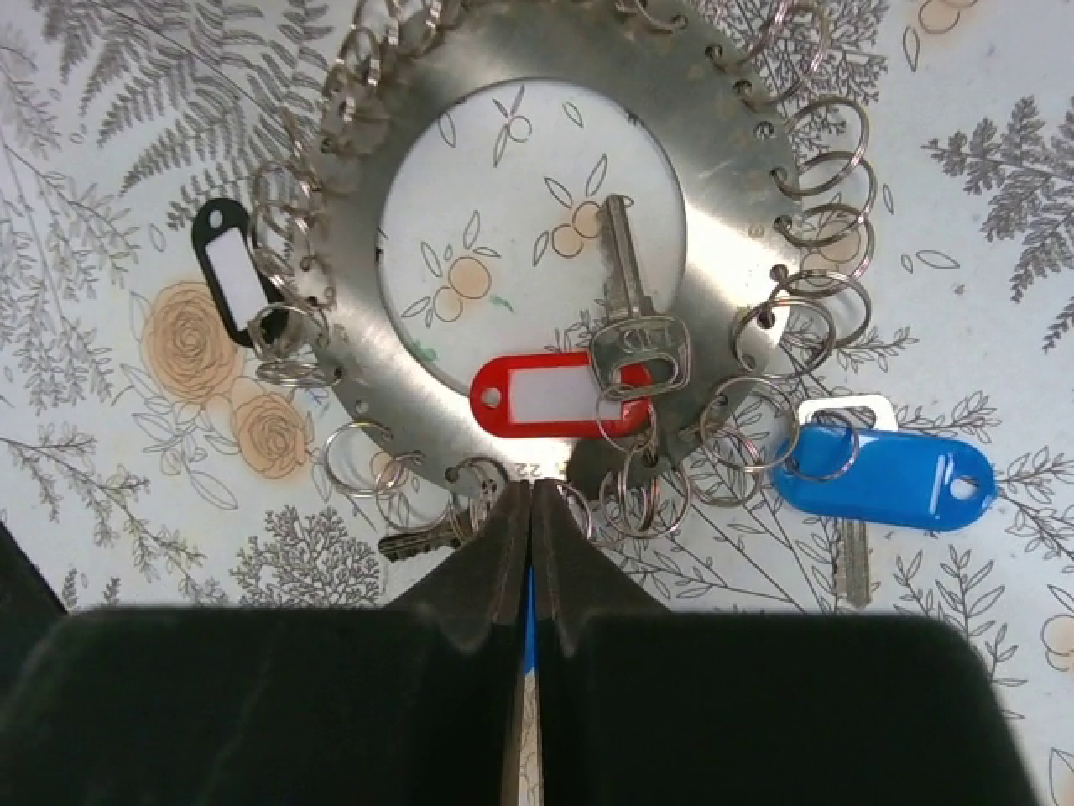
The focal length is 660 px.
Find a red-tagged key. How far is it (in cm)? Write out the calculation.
Position in the image: (546, 393)
Edges: (559, 353), (559, 435)
Apparent size = 435 - 353 = 82 px
Real size ~ 2.2 cm
Depth = focal length * real size / apparent size = 660 * 2.2 / 82 = 17.7 cm
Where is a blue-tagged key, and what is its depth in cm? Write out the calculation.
Position in the image: (908, 479)
Edges: (796, 464), (995, 491)
Apparent size = sqrt((995 - 796)**2 + (491 - 464)**2) = 201 px
Real size ~ 4.5 cm
Depth = focal length * real size / apparent size = 660 * 4.5 / 201 = 14.8 cm
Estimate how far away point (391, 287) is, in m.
0.19
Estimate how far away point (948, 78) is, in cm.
14.7
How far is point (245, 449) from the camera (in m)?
0.21
